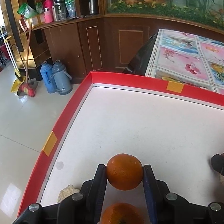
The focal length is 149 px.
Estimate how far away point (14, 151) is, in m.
1.03
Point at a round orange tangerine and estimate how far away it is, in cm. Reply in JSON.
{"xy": [124, 171], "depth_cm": 10.9}
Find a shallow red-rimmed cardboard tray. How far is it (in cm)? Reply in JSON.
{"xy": [176, 91], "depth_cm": 21.2}
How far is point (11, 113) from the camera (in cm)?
133.0
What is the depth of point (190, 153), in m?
0.16
